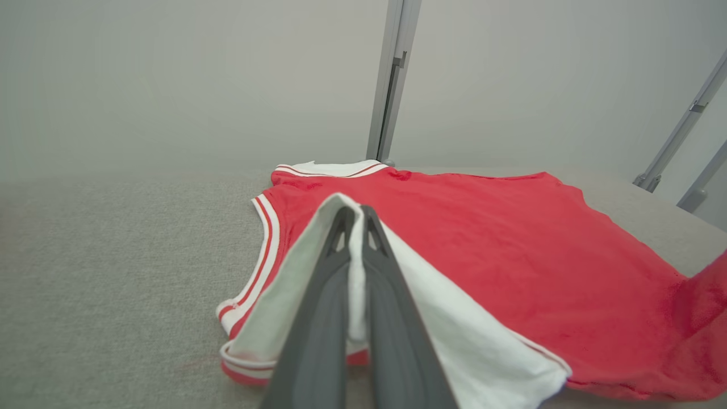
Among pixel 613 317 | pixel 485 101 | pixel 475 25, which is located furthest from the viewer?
pixel 485 101

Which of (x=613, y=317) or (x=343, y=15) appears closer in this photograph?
(x=613, y=317)

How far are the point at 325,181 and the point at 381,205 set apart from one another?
0.268ft

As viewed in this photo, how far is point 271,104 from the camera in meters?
0.587

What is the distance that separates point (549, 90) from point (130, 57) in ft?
3.113

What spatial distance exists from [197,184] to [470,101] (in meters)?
0.637

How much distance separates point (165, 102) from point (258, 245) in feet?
1.580

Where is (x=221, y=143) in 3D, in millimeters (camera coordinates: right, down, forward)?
(-313, -119, 607)

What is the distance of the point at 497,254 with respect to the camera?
0.265m

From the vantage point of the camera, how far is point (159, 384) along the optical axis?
145 mm

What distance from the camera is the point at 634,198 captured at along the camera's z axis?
1.475 feet

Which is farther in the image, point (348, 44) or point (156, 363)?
point (348, 44)

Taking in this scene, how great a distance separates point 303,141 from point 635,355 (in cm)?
62.0

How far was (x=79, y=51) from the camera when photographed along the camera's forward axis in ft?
1.506

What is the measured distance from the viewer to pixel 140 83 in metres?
0.510

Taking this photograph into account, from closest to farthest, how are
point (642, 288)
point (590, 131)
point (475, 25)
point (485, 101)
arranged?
point (642, 288) < point (475, 25) < point (485, 101) < point (590, 131)

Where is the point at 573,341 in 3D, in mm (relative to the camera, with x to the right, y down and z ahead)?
(151, 104, 194)

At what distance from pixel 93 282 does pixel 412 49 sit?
2.077 feet

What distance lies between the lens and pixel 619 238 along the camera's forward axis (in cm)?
30.7

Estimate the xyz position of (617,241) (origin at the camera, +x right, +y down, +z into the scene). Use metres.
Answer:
(0.285, 0.049, 0.302)

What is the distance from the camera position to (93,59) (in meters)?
0.471

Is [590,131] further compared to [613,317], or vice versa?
[590,131]

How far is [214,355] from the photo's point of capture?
162mm
